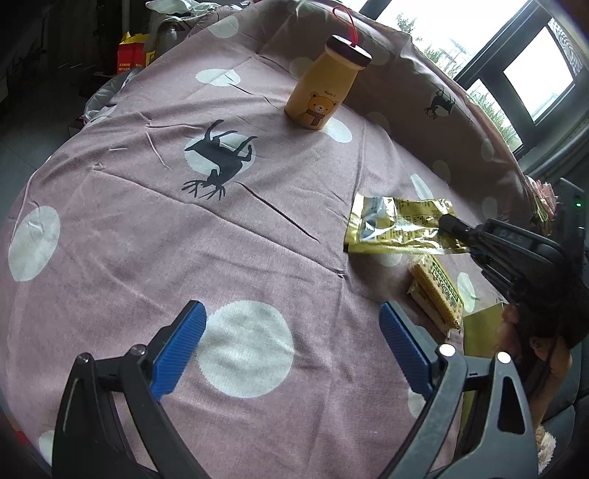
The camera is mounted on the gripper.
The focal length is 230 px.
the spot at pixel (239, 294) z-depth: 15.3 centimeters.
the spot at pixel (278, 90) z-depth: 30.1 centimeters.
the spot at pixel (419, 377) z-depth: 6.4 centimeters.
the spot at pixel (150, 229) z-depth: 14.0 centimeters.
the spot at pixel (325, 88) z-depth: 23.7 centimeters.
the spot at pixel (285, 351) z-depth: 14.8 centimeters.
